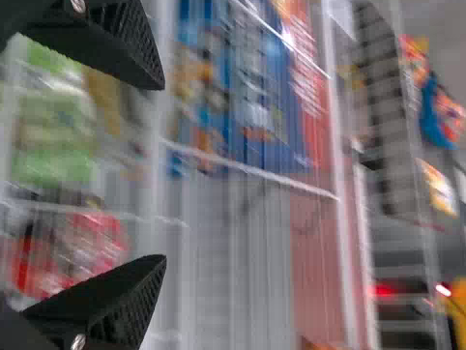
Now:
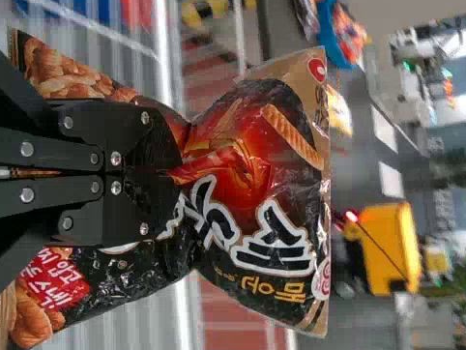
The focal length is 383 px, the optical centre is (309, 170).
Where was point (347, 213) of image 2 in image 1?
[438, 286]
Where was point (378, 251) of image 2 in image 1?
out of view
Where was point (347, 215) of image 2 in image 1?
[438, 288]
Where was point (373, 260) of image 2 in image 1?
out of view
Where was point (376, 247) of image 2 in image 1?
out of view
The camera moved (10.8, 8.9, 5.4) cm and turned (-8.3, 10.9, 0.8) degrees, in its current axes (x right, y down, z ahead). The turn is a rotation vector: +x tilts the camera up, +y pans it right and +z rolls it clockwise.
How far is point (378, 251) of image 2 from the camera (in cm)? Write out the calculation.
Same point in image 1: out of view, so can't triangulate
Depth by eye ≈ 314.6 cm
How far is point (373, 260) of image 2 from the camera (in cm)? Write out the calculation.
Same point in image 1: out of view, so can't triangulate
Depth by eye ≈ 315.6 cm
